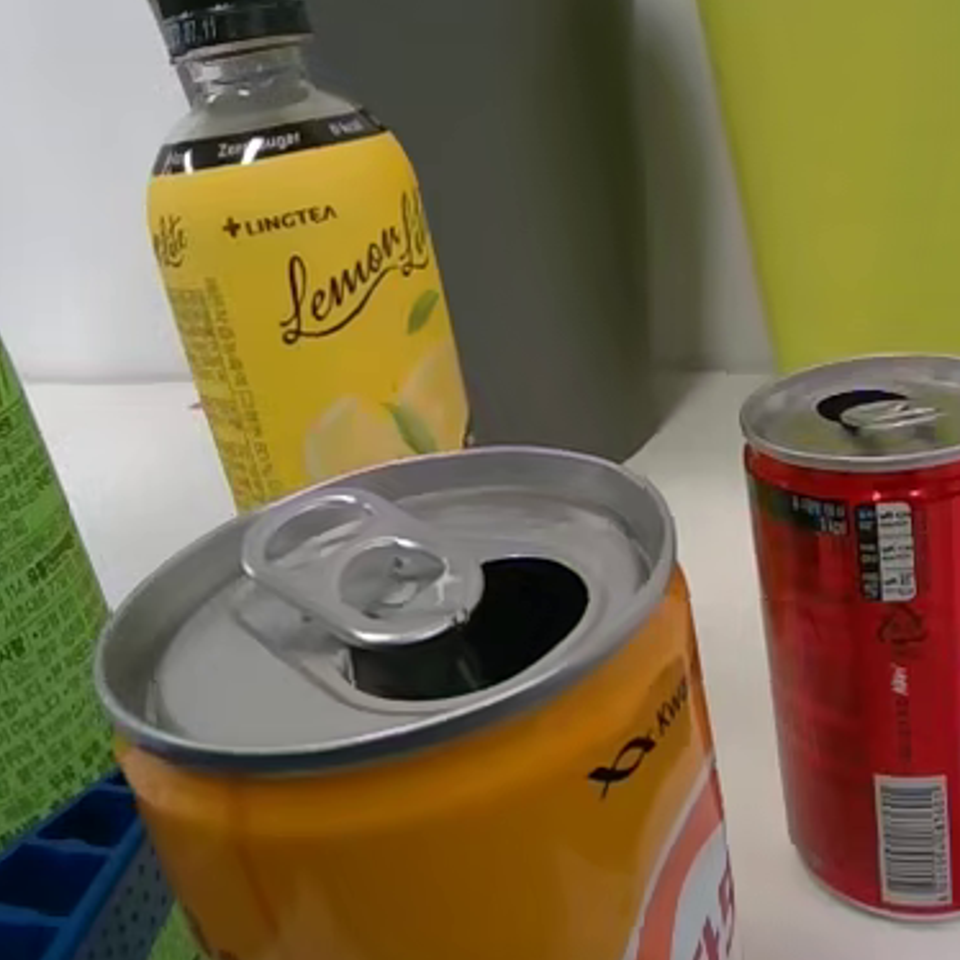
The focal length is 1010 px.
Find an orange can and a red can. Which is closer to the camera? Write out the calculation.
Orange can: at (453, 843), depth ≈ 7.3 cm
Red can: at (891, 630), depth ≈ 17.5 cm
Compare the depths: 7.3 < 17.5
Answer: orange can
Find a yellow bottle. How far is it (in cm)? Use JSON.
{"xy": [304, 291], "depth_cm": 21.8}
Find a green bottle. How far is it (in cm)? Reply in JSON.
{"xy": [52, 768], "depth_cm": 16.2}
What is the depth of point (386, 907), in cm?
7.4
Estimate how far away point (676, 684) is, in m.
0.085
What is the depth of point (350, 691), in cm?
7.9
